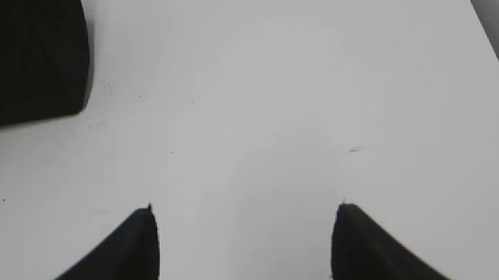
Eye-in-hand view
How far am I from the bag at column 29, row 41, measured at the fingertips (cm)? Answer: 33.9 centimeters
